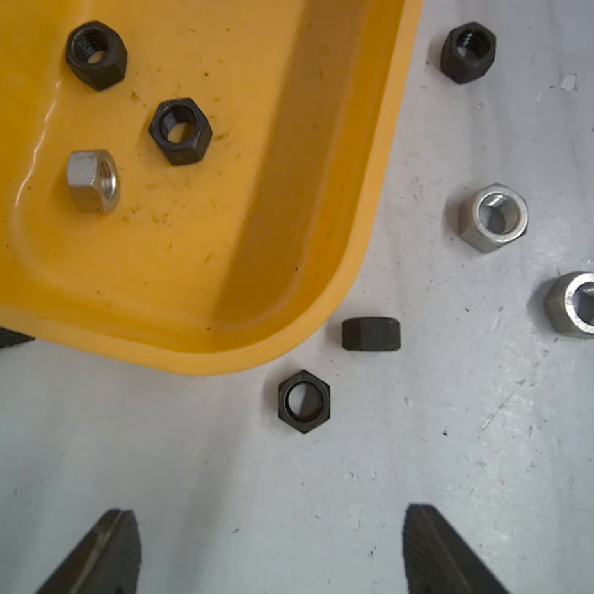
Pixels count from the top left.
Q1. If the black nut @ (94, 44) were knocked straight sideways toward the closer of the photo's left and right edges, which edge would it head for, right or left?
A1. left

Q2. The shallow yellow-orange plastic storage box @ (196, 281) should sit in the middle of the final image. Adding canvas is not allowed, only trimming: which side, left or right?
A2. right

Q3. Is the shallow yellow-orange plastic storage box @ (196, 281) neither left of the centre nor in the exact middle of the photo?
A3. no

